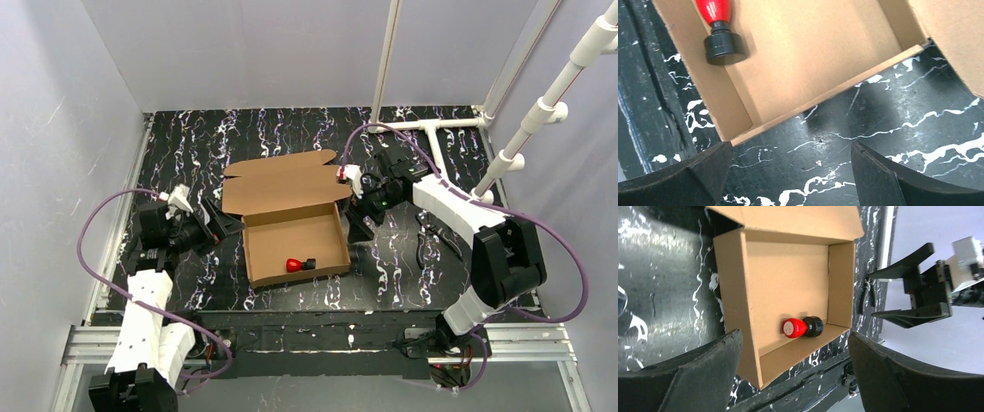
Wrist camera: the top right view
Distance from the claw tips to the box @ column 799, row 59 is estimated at 115mm.
